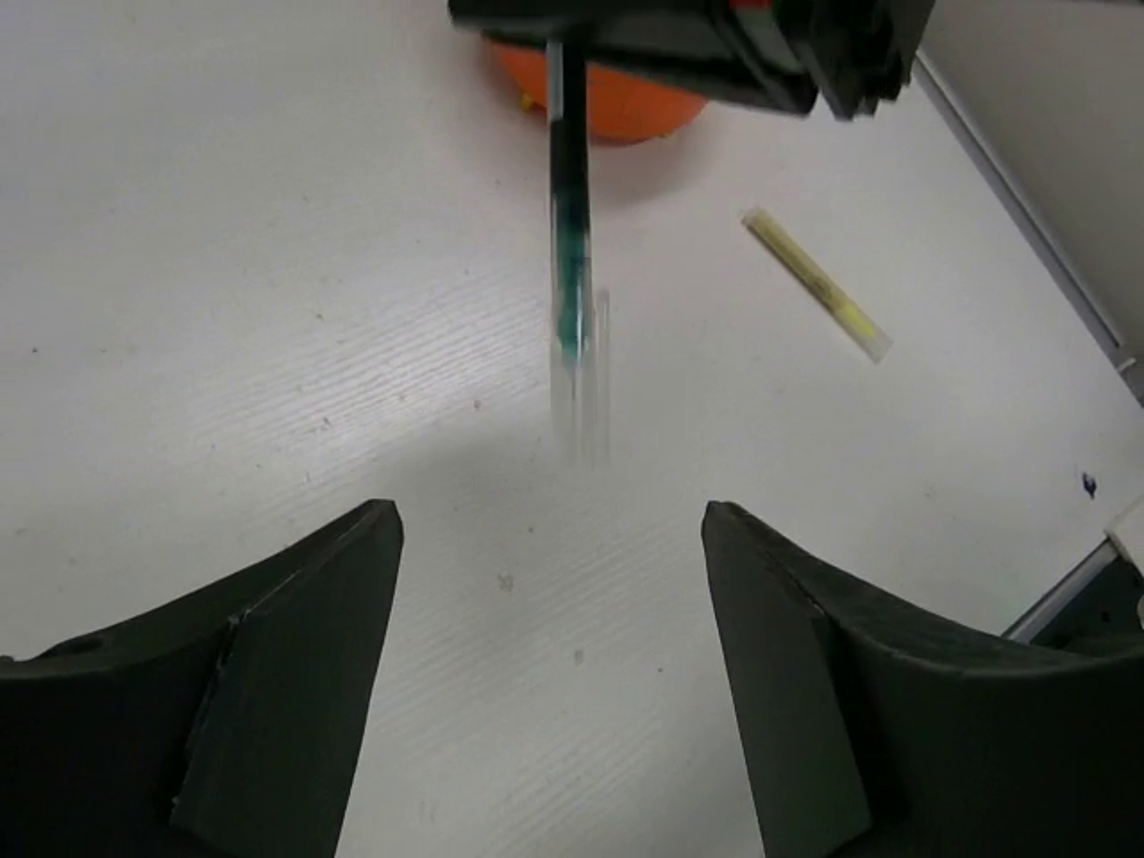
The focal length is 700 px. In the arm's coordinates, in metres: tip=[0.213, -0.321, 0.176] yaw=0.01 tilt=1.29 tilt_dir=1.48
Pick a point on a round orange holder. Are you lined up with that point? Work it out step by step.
Round orange holder: at (608, 99)
Going straight down, the gripper lands at: (438, 618)
Gap right in the picture ≈ 0.063 m
Gap up in the picture ≈ 0.257 m
Picture right, in the arm's axes = (cos(yaw), sin(yaw)) = (cos(0.01), sin(0.01)) = (1.000, 0.010)
Picture up, in the arm's axes = (-sin(yaw), cos(yaw)) = (-0.010, 1.000)
Move = gap right * picture right + gap up * picture up = 0.063 * (1.000, 0.010) + 0.257 * (-0.010, 1.000) = (0.060, 0.258) m
Target = tip + move = (0.213, -0.321) + (0.060, 0.258) = (0.273, -0.063) m
Distance to move = sqrt(0.060^2 + 0.258^2) = 0.265 m
Lined up (within 0.02 m)? 0.265 >= 0.02, so no
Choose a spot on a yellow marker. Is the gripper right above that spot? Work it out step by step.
Yellow marker: at (817, 283)
Going straight down, the gripper lands at: (438, 618)
Gap right in the picture ≈ 0.215 m
Gap up in the picture ≈ 0.206 m
Picture right, in the arm's axes = (cos(yaw), sin(yaw)) = (cos(0.01), sin(0.01)) = (1.000, 0.010)
Picture up, in the arm's axes = (-sin(yaw), cos(yaw)) = (-0.010, 1.000)
Move = gap right * picture right + gap up * picture up = 0.215 * (1.000, 0.010) + 0.206 * (-0.010, 1.000) = (0.213, 0.208) m
Target = tip + move = (0.213, -0.321) + (0.213, 0.208) = (0.426, -0.113) m
Distance to move = sqrt(0.213^2 + 0.208^2) = 0.298 m
Lined up (within 0.02 m)? 0.298 >= 0.02, so no
